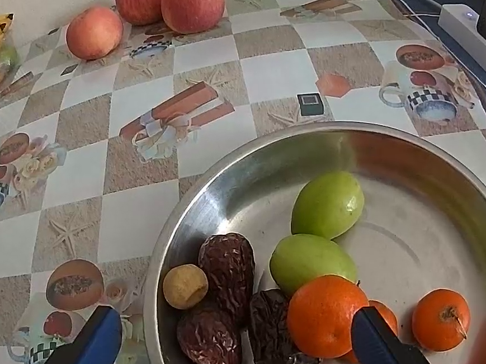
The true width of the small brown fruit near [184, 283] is 2.5 cm.
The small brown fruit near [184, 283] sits 18.1 cm from the camera.
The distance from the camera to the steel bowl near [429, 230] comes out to 20.4 cm.
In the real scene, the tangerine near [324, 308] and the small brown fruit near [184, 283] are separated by 7.6 cm, point to point.
